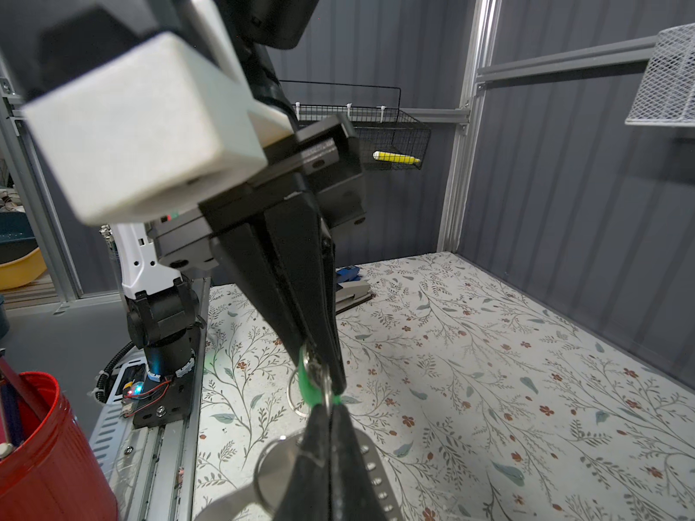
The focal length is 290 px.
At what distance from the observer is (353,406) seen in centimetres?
42.5

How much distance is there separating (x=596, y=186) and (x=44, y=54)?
0.774 meters

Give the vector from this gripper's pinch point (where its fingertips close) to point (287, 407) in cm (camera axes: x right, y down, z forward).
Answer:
(-8.1, 14.8, 32.4)

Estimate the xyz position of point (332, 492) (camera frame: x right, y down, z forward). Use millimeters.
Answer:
(-3, 45, 62)

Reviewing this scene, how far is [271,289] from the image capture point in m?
0.120

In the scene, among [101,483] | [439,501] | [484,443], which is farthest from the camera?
[484,443]

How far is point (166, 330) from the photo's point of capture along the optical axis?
1.302ft

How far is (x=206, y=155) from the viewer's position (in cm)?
4.9

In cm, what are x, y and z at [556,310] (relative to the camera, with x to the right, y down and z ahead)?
(45.4, 10.2, 67.0)

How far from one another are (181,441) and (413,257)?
0.706 metres

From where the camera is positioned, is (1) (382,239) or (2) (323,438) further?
(1) (382,239)

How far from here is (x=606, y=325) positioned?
61.4cm

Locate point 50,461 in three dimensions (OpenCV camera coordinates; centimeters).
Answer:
(-22.7, 14.4, 21.2)

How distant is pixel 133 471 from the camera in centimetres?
33.1

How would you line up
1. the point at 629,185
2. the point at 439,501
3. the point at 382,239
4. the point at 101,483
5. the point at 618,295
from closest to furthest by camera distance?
1. the point at 101,483
2. the point at 439,501
3. the point at 629,185
4. the point at 618,295
5. the point at 382,239

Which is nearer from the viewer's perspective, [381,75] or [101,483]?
[101,483]

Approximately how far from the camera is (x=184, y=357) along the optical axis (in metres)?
0.447

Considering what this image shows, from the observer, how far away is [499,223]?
81.8 cm

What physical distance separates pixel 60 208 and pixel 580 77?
3.559 ft

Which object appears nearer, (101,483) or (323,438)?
(323,438)

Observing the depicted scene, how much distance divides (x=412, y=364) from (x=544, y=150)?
1.792 feet

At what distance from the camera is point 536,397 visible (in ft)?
1.500

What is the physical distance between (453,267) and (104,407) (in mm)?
797

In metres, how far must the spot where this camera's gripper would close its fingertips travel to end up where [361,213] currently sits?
0.102

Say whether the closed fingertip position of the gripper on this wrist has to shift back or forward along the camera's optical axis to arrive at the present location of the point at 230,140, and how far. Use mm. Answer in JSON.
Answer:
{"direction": "back", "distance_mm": 41}

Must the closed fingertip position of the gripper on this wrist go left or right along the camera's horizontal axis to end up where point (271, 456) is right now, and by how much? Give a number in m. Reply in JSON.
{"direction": "left", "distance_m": 0.022}

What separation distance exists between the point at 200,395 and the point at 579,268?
2.494 feet
